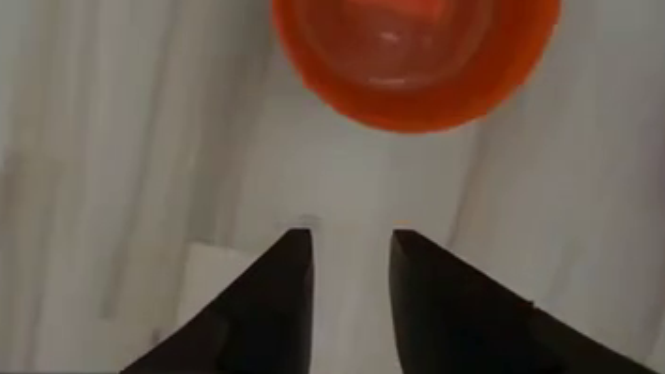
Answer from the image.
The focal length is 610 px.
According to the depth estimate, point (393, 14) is 11.1 inches from the camera.
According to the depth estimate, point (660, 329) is 14.4 inches from the camera.
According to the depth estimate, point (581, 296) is 13.8 inches from the camera.
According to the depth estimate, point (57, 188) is 11.9 inches from the camera.
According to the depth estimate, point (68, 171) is 11.9 inches from the camera.
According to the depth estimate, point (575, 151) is 12.9 inches from the camera.
